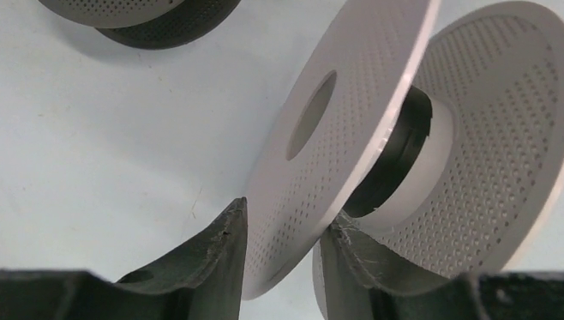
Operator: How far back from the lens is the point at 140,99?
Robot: 13.6 in
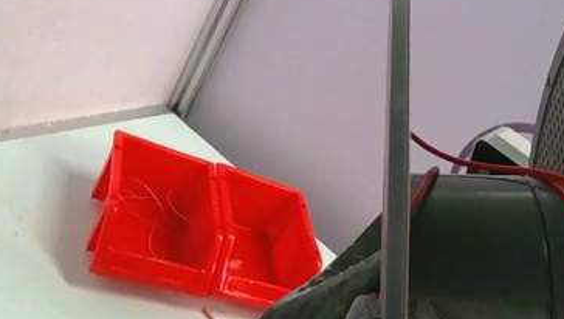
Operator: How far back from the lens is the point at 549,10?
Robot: 31.4 in
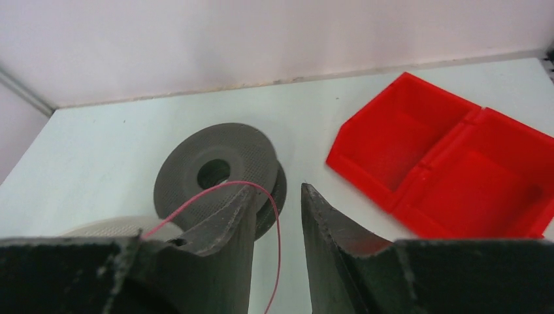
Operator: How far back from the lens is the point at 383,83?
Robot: 21.1 in
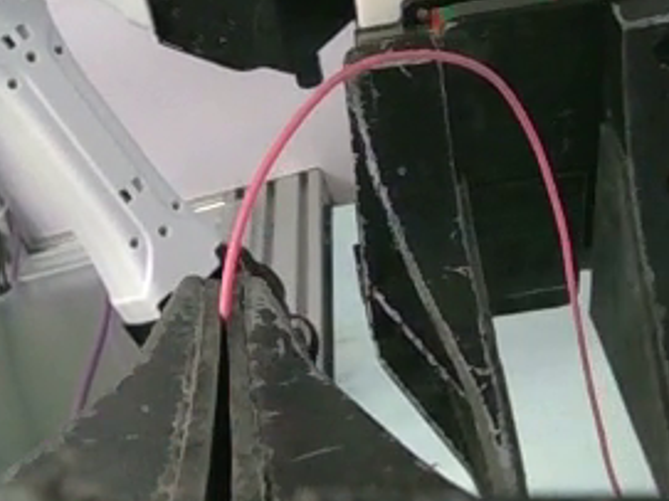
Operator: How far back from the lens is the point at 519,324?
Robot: 28.7 in
